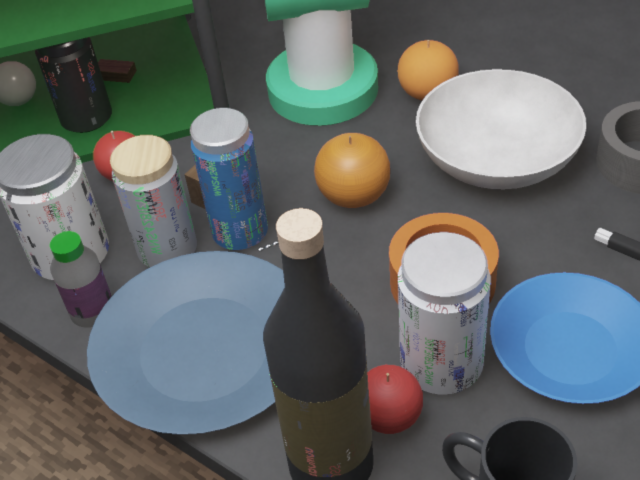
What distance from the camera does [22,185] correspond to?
2.959 feet

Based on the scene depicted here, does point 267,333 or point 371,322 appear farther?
point 371,322

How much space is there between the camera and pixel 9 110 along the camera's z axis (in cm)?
120.0

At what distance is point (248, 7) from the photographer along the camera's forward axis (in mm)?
1343

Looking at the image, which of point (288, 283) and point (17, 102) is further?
point (17, 102)

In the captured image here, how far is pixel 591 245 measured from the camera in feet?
3.211

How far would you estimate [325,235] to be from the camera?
3.342 ft

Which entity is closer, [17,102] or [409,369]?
[409,369]

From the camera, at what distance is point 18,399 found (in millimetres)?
1671

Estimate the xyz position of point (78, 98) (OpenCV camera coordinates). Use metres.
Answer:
(-0.288, -0.169, 1.112)

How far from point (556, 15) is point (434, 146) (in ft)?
1.107

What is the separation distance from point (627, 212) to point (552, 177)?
9.3 cm

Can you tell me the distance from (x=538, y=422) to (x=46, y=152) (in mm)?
542

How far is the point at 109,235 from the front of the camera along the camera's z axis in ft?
3.428

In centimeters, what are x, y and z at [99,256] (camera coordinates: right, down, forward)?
(-23.7, 1.8, 100.3)

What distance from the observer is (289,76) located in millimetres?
1164

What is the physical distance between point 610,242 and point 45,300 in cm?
59.5
